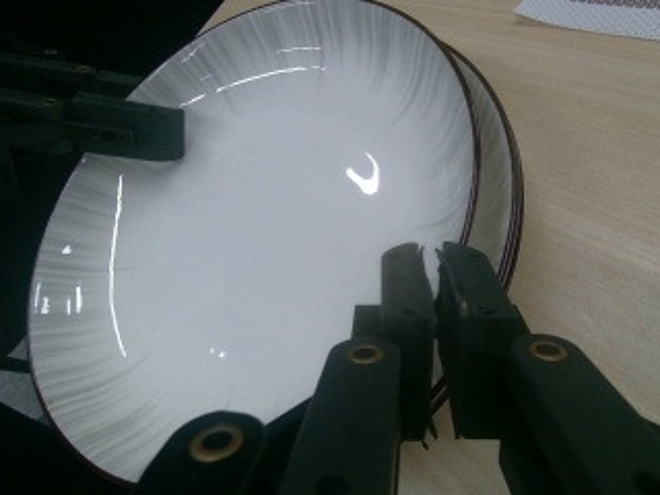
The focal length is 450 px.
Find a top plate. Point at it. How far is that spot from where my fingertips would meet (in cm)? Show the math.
Where the fingertips would meet: at (424, 273), depth ≈ 11.2 cm
Top plate: at (209, 265), depth ≈ 19.6 cm
Ahead = object depth - fingertip depth = 19.6 - 11.2 = 8.4 cm
Right of the fingertips ≈ -8.8 cm
Down from the fingertips ≈ 0.1 cm
Distance = √(ahead² + right² + down²) = √(8.4² + (-8.8)² + 0.1²) = 12.2 cm
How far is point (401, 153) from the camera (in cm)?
17.8
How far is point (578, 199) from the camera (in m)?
0.157
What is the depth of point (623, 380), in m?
0.130
